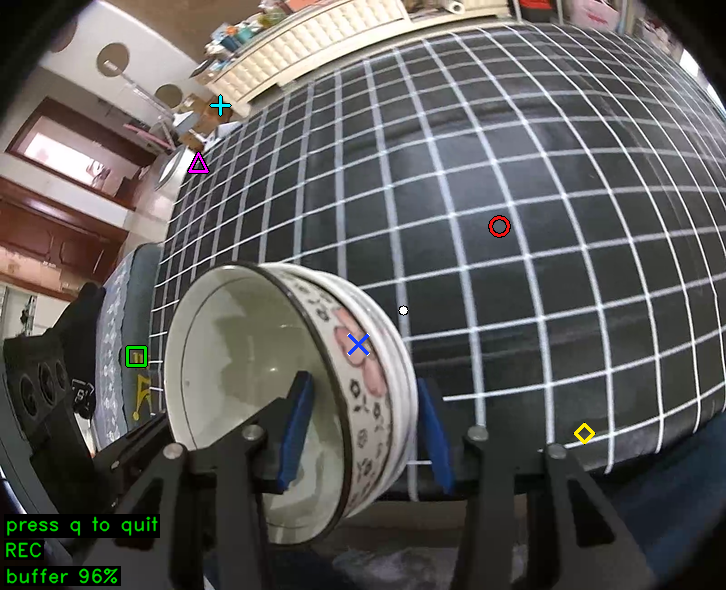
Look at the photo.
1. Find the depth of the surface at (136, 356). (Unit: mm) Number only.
507
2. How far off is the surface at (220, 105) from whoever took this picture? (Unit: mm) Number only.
1287
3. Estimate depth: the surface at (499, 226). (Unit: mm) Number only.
186
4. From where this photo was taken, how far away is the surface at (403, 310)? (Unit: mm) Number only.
206
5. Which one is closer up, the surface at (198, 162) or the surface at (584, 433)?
surface at (584, 433)
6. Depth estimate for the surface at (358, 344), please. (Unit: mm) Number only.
89
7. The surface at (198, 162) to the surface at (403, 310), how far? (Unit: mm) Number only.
550
